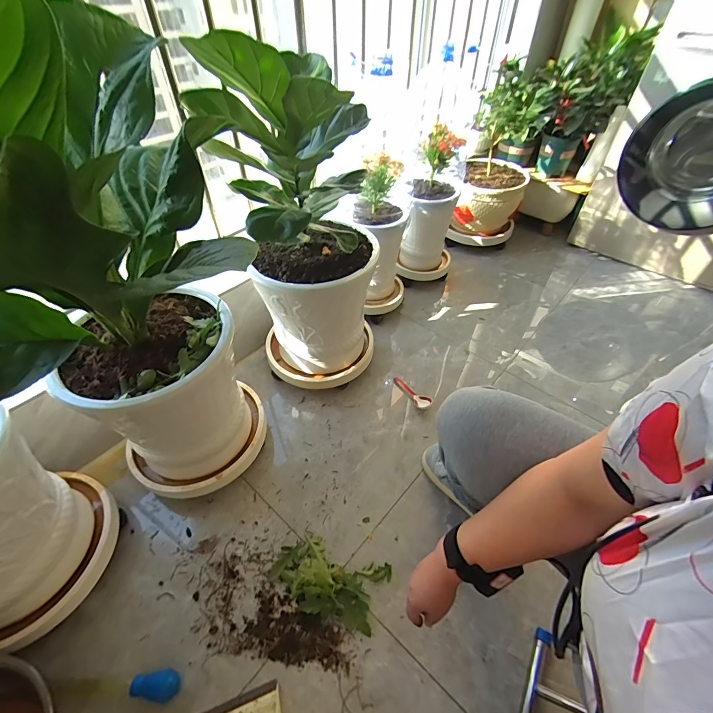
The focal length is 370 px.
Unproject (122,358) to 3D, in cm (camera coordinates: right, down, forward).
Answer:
(-42.6, 0.4, 66.9)

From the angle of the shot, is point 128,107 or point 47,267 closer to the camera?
point 128,107

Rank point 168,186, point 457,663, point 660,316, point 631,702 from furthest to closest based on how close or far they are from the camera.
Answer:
point 660,316 > point 457,663 > point 168,186 > point 631,702

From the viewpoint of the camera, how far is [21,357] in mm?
521

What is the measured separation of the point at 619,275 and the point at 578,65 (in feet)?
2.49

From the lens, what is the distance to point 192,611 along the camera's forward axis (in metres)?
0.76

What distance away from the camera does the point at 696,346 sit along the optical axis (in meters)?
1.40

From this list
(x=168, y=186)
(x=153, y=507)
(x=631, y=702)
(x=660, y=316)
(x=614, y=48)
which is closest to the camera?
(x=631, y=702)

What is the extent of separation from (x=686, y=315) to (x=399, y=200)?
1152 mm

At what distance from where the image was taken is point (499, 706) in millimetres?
672

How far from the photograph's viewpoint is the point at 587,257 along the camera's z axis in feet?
5.10

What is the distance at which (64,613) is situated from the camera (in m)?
0.74

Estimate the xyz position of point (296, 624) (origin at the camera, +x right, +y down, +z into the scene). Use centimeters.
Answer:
(-12.3, 54.8, 74.9)

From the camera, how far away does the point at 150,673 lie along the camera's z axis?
0.68 metres

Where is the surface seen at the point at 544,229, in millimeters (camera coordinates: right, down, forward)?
(857, -578, 1671)

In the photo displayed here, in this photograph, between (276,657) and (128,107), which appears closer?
(128,107)

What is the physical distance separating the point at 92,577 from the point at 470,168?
178.3 centimetres

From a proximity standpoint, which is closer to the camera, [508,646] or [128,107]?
[128,107]

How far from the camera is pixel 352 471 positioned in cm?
97.1

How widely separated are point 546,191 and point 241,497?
1598 millimetres

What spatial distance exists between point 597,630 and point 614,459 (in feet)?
0.42

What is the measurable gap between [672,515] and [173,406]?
69.7 cm

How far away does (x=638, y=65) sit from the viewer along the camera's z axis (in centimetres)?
125.3
